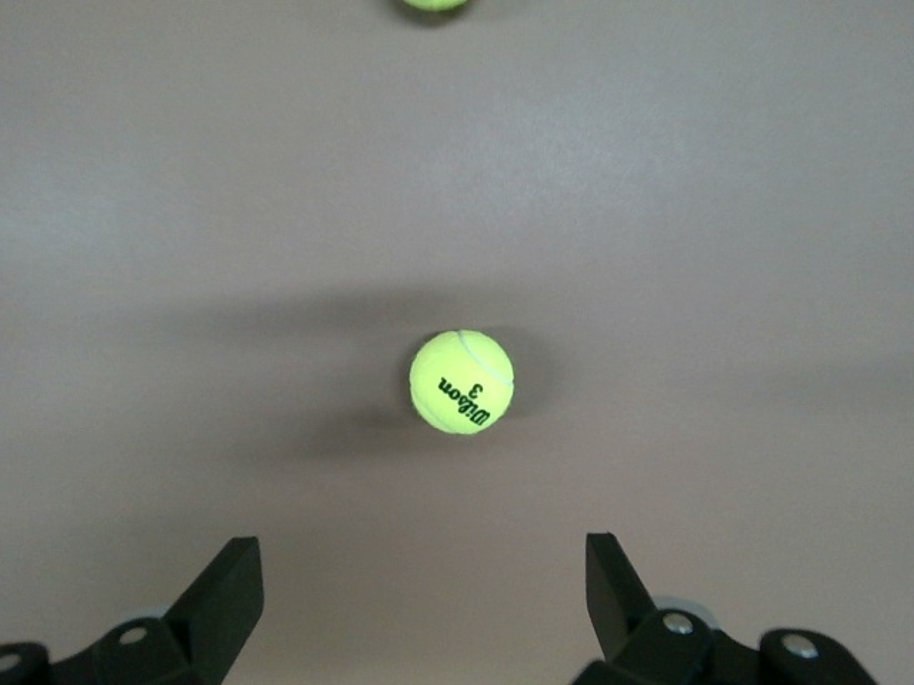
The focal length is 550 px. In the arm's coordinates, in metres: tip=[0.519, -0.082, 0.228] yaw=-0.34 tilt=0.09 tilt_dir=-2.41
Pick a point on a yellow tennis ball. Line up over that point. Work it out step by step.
Yellow tennis ball: pixel (461, 374)
Going straight down, the gripper lands at: (452, 386)
Error right in the picture ≈ 0.006 m
Error up in the picture ≈ 0.006 m
Picture right, in the arm's axes = (cos(yaw), sin(yaw)) = (cos(-0.34), sin(-0.34)) = (0.943, -0.333)
Picture up, in the arm's axes = (-sin(yaw), cos(yaw)) = (0.333, 0.943)
Move = error right * picture right + error up * picture up = 0.006 * (0.943, -0.333) + 0.006 * (0.333, 0.943) = (0.008, 0.004) m
Goal = tip + move = (0.519, -0.082) + (0.008, 0.004) = (0.527, -0.078) m
Distance to move = sqrt(0.008^2 + 0.004^2) = 0.009 m
Lined up to begin with (within 0.02 m)? 0.009 < 0.02, so yes
